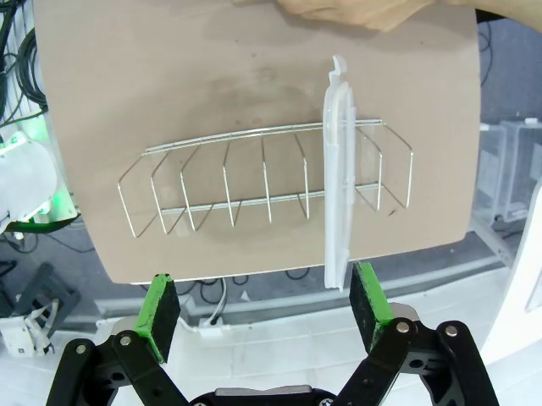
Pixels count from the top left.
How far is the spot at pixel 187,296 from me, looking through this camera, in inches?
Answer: Depth: 64.9 in.
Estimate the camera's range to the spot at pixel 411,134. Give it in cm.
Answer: Roughly 36.6 cm.
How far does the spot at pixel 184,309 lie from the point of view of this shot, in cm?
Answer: That's 163.2 cm.
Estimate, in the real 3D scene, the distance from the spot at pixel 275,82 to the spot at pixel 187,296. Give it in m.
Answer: Close to 1.533 m.
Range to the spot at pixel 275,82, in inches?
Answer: It's 13.3 in away.
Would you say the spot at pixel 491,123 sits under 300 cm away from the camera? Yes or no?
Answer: yes
